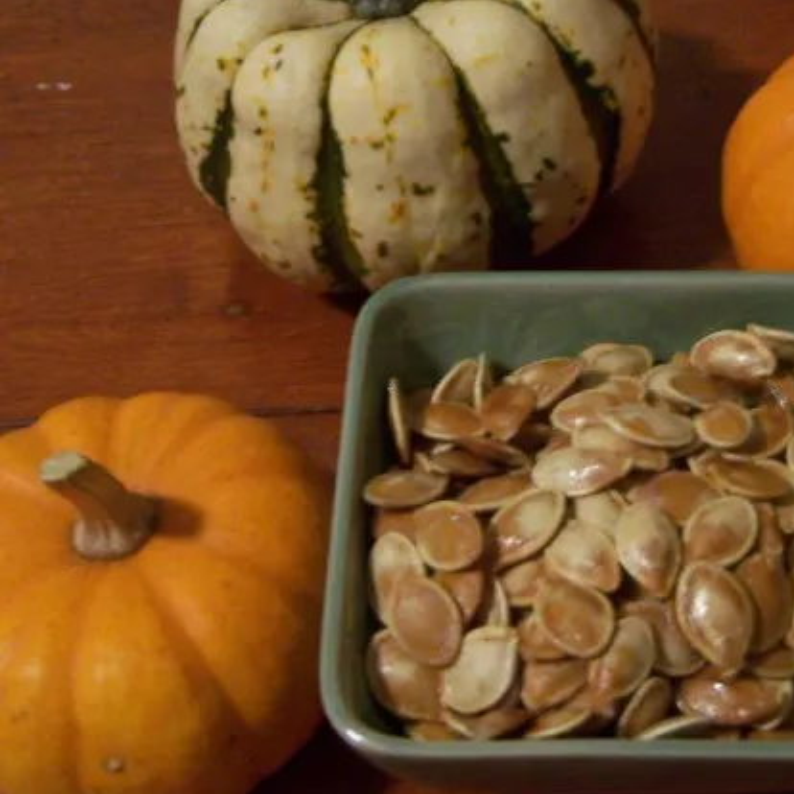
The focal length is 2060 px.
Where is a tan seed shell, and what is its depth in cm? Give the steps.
Location: (714, 614)
Edges: (695, 562), (737, 668)
Size in pixels = sqrt((737 - 695)**2 + (668 - 562)**2) = 114 px
Real size ~ 2.0 cm
Depth = focal length * real size / size in pixels = 2060 * 2.0 / 114 = 36.1 cm
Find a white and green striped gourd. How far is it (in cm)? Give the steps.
Location: (409, 71)
Edges: (179, 87), (654, 52)
Size in pixels = sqrt((654 - 179)**2 + (87 - 52)**2) = 476 px
Real size ~ 9.4 cm
Depth = focal length * real size / size in pixels = 2060 * 9.4 / 476 = 40.7 cm
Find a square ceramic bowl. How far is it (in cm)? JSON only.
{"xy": [666, 328], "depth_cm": 40.1}
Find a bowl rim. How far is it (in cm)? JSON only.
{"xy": [612, 747], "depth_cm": 32.8}
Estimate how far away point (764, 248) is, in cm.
42.1
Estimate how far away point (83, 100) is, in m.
0.486
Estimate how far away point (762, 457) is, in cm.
37.9
